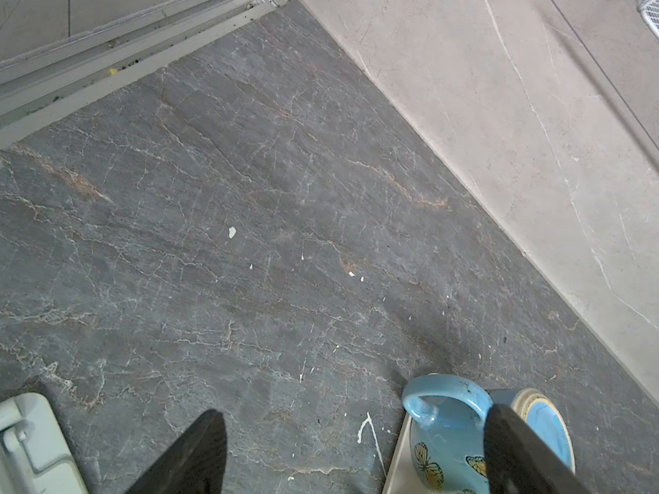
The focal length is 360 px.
For the tool to point directly at the blue mug, does it move up or down in the camera picture? Use a full sentence.
=> Pointing the TCP at the blue mug means moving it in the image down.
Relative to where the hand is now, is the blue mug left or right? Use a full sentence.
=> Relative to my fingers, the blue mug is on my right.
The blue mug: how far in front of the fingers, along the direction the hand points? Answer in cm. Round it. Use a full sentence.
=> The fingertips would draw even with the blue mug after a forward move of 13 cm.
